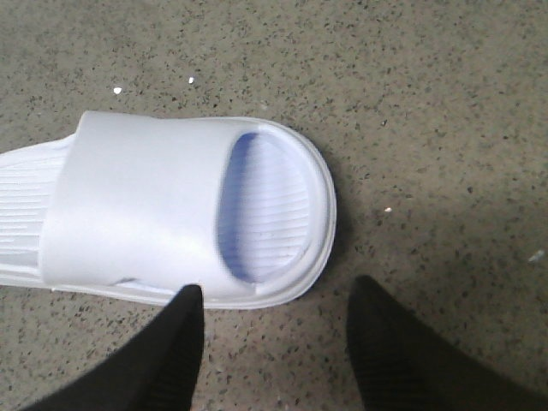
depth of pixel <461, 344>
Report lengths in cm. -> 17.1 centimetres.
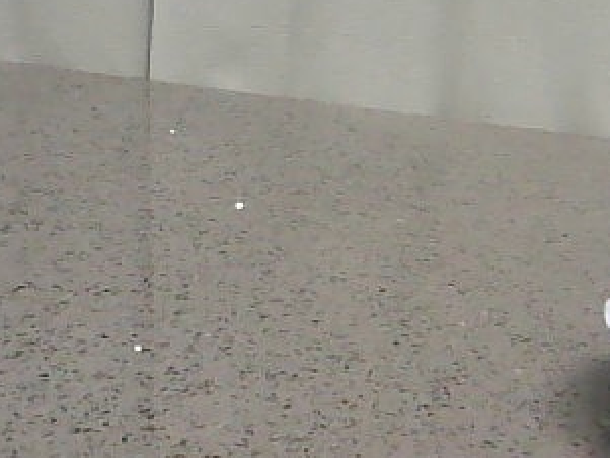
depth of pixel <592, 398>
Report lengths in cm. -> 32.0 centimetres.
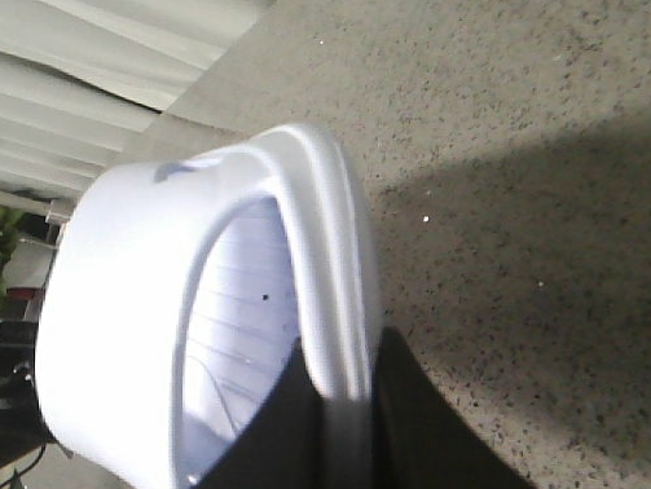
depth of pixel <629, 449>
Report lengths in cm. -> 19.8 centimetres.
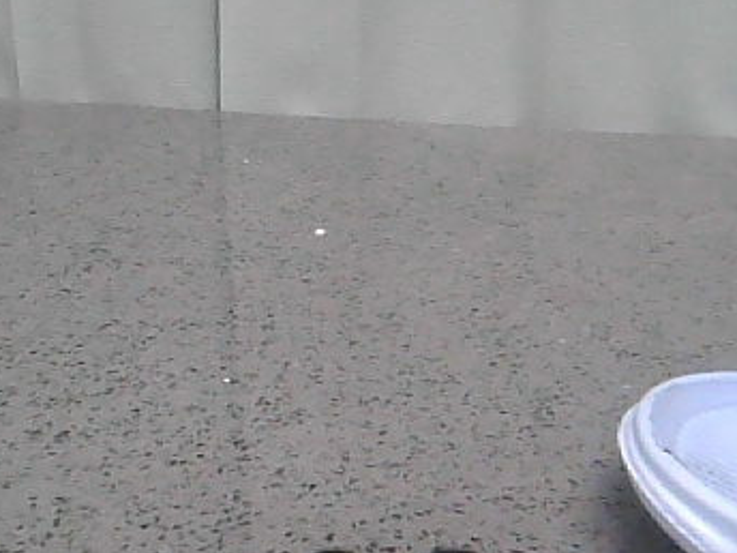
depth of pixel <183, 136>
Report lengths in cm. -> 58.2 centimetres.
